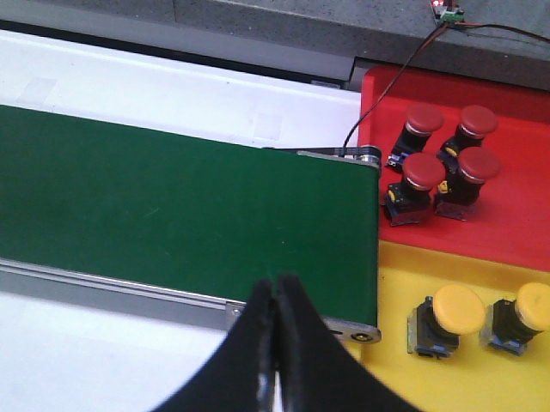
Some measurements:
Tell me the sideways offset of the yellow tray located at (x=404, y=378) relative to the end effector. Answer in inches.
4.0 in right or so.
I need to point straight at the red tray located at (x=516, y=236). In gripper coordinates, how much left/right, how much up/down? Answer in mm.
The gripper should go 242 mm right and 119 mm down.
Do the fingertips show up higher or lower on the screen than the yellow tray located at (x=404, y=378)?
In the camera image, the fingertips appear higher than the yellow tray located at (x=404, y=378).
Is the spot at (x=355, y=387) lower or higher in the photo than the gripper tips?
The spot at (x=355, y=387) is lower in the photo.
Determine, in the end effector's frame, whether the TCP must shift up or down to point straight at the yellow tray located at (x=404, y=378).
Go down.
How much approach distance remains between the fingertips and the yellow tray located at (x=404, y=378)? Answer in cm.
Something like 17.5 cm.
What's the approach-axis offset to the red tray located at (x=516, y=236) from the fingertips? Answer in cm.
Around 29.5 cm to go.
